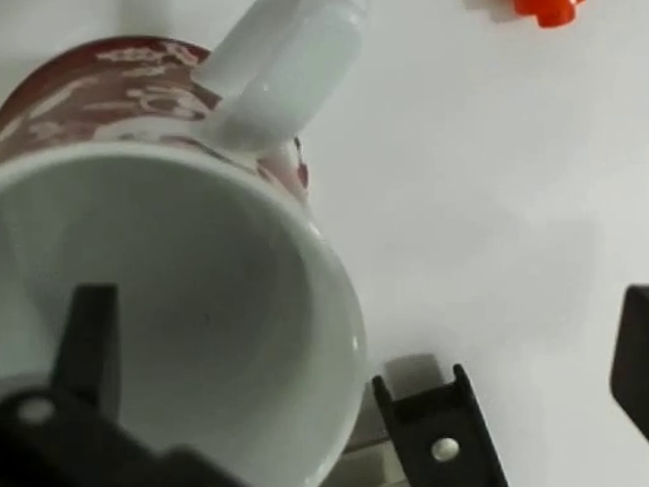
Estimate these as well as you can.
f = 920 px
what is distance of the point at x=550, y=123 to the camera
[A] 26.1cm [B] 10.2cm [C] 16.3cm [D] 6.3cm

A

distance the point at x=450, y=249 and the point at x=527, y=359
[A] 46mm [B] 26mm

A

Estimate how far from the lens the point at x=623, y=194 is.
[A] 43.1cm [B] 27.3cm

B

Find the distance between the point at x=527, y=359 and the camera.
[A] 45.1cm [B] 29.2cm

B

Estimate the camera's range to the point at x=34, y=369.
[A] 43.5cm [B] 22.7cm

B

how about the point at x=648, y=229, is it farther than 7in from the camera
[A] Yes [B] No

A

